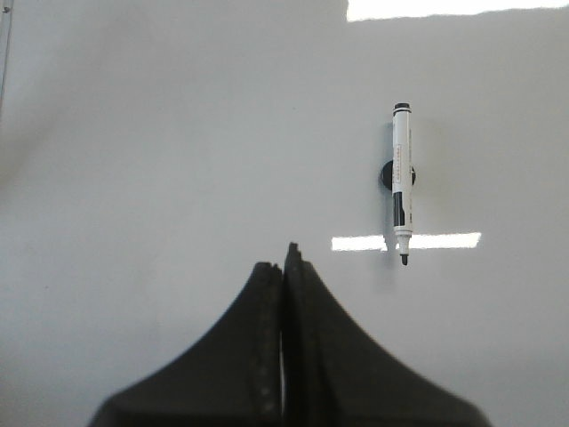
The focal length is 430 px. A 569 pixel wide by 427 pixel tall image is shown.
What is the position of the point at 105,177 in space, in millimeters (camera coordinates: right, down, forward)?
(-161, -15, 393)

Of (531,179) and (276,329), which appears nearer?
(276,329)

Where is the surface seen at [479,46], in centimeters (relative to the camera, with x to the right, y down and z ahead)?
(17.9, -13.5, 40.5)

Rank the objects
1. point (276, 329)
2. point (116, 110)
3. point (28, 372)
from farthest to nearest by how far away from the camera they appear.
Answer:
point (116, 110), point (28, 372), point (276, 329)

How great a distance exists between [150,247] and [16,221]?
0.404 feet

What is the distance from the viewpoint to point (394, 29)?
1.354ft

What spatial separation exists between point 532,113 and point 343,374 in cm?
39.6

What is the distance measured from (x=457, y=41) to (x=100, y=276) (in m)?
0.383

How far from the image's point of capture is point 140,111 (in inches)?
15.97

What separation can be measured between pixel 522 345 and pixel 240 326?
342 millimetres

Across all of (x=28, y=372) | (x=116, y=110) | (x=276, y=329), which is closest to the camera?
(x=276, y=329)

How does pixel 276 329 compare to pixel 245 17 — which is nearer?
pixel 276 329

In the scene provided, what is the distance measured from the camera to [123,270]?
14.75 inches

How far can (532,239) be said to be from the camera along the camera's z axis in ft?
1.201

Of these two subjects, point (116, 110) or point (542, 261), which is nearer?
point (542, 261)

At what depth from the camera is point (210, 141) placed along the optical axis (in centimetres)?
39.7

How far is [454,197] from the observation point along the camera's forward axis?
0.377m

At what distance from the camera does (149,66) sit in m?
0.415

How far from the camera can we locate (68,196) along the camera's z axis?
0.391 meters

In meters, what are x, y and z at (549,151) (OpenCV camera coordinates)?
(0.229, -0.036, 0.381)

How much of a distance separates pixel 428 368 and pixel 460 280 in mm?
75

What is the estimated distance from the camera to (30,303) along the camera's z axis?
0.372m

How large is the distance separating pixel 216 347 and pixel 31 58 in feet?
1.460
